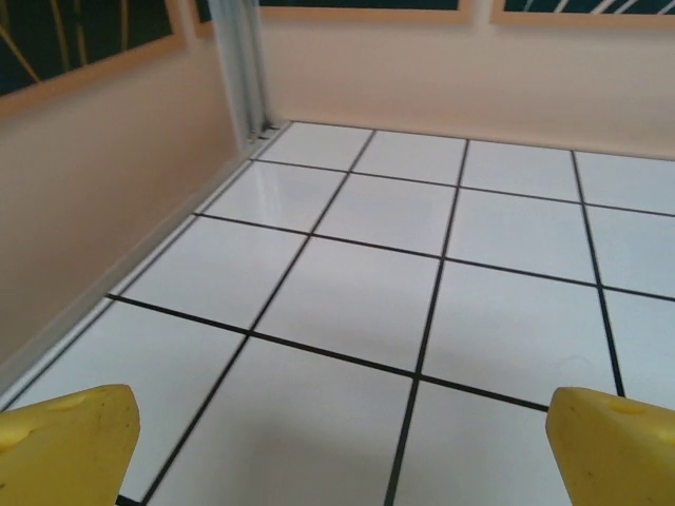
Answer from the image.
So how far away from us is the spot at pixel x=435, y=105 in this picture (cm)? 46.4 cm
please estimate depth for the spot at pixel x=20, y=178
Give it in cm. 27.6 cm
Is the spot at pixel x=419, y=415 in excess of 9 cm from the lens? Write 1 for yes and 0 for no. 1
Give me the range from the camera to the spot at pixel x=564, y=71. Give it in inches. 15.9 in
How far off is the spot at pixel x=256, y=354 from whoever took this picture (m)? 0.235 m
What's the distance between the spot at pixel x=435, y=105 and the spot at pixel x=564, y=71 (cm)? 12.9 cm
